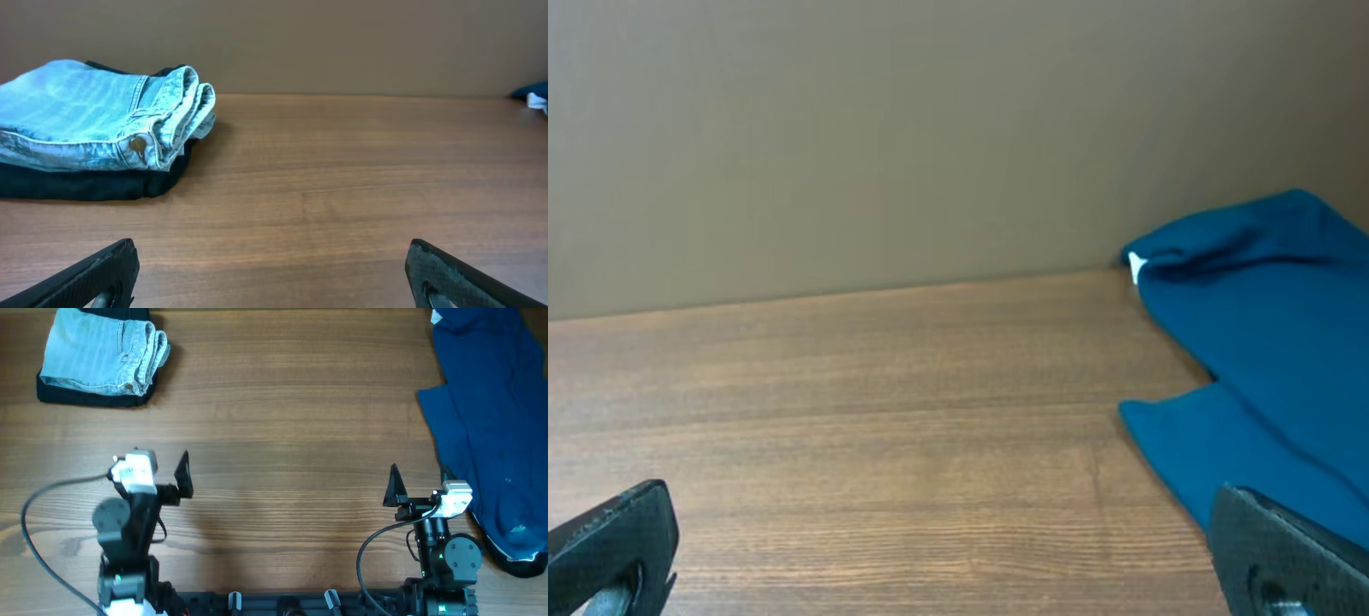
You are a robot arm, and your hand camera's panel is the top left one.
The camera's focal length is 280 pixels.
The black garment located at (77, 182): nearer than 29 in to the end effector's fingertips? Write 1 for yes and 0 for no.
1
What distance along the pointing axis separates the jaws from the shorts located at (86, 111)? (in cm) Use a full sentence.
Along where the gripper points, the separation between its tips and the shorts located at (86, 111) is 30.1 cm.
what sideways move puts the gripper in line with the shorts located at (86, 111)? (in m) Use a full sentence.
Laterally, the shorts located at (86, 111) lies away from the gripper tips by 0.264 m left.
